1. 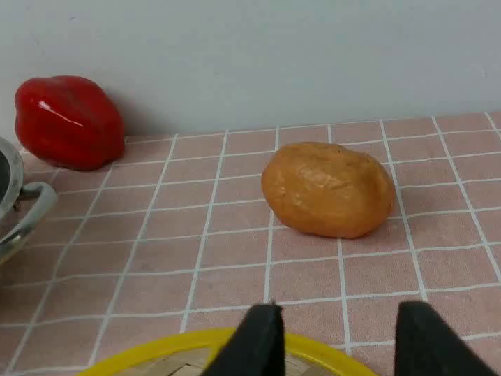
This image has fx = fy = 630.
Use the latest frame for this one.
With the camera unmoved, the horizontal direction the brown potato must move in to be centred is left.
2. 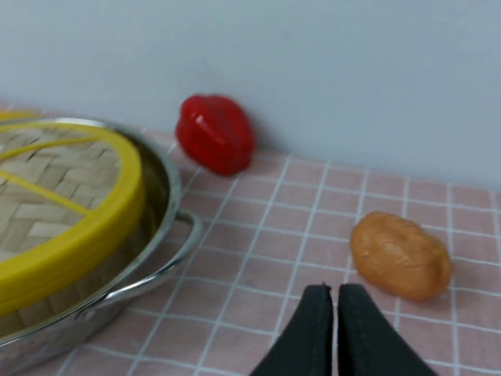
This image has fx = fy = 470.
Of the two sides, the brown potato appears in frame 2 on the right.
